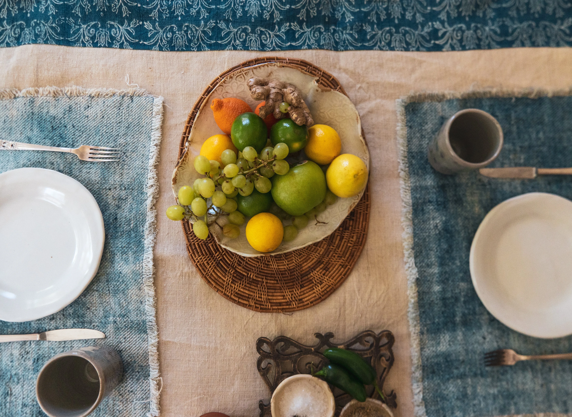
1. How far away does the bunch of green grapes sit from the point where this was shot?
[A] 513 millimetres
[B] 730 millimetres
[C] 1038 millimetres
[A] 513 millimetres
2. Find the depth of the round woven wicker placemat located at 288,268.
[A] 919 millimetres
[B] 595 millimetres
[B] 595 millimetres
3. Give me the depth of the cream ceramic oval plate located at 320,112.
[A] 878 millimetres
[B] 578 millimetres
[B] 578 millimetres
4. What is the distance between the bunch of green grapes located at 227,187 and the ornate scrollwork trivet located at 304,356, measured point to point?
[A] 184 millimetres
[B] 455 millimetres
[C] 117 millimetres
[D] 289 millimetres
[D] 289 millimetres
